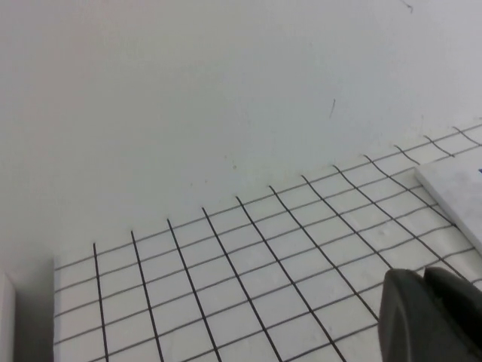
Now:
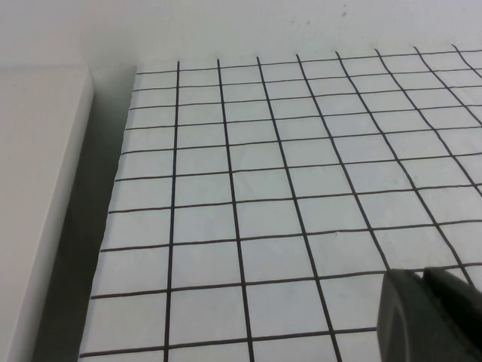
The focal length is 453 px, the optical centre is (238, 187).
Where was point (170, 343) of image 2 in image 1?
out of view
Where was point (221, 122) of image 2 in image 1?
[147, 308]
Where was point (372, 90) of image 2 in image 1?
[276, 233]
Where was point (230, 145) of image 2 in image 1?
[159, 336]
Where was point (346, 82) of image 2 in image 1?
[252, 229]
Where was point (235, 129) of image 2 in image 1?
[161, 313]
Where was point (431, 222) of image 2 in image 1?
out of view
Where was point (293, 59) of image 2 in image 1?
[201, 213]
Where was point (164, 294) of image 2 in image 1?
out of view
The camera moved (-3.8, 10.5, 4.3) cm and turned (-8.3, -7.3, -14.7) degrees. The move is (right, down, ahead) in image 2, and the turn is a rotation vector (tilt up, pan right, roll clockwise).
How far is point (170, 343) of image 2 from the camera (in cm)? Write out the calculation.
Match in image 1: out of view, so can't triangulate
Depth: about 28.0 cm
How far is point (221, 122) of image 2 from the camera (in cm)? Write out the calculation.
Match in image 1: (147, 308)
Lens distortion: small
With the camera's turn undone = (147, 308) rotated by (8.3, 7.3, 14.7) degrees = (189, 220)
Parallax in y = 220 - 122 = 98 px
Pixels from centre = 220 - 187 = 33 px
Depth = (focal length * move down - pixels from centre * move ahead) / parallax = (453 * 10.5 - 33 * 4.3) / 98 = (4756.5 - 141.9) / 98 = 4614.6 / 98 = 47.1 cm
